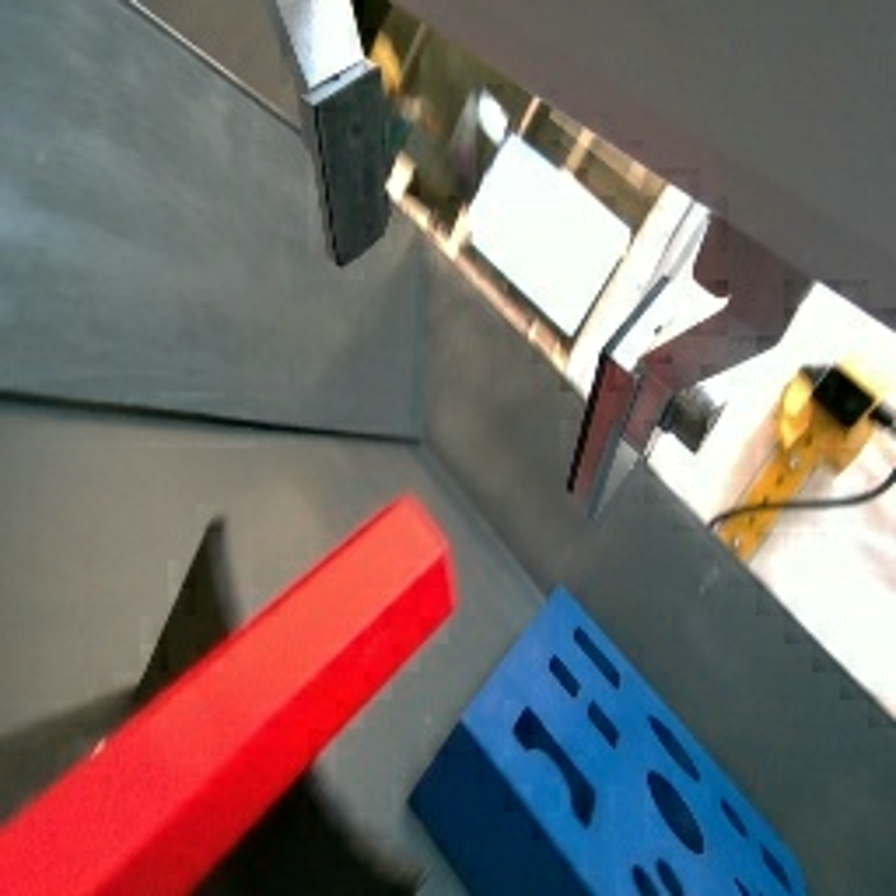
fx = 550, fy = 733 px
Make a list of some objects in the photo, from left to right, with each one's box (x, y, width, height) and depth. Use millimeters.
- red rectangular block: [0, 497, 455, 399]; 139 mm
- blue block with holes: [410, 588, 395, 308]; 303 mm

